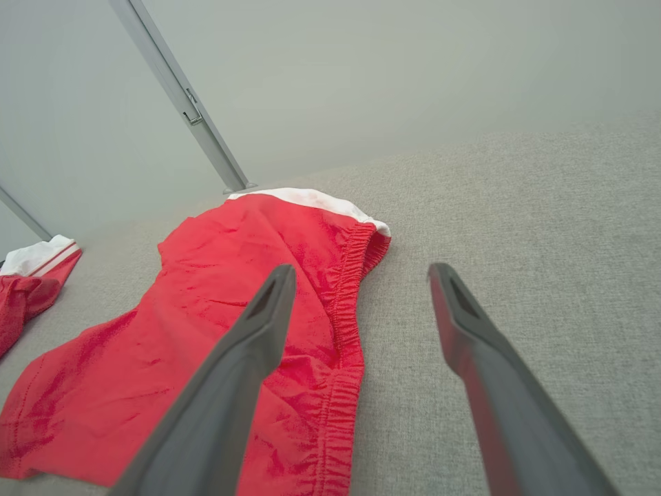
- the waistband at 343,331 depth (m): 0.205
- camera proximity the spot at pixel 573,248 vs the spot at pixel 420,131: spot at pixel 573,248
- shallower of the spot at pixel 388,219 and the spot at pixel 405,387: spot at pixel 405,387
- which farther the spot at pixel 589,215 or the spot at pixel 135,193: spot at pixel 135,193
- distance camera to the spot at pixel 494,459 (m): 0.060
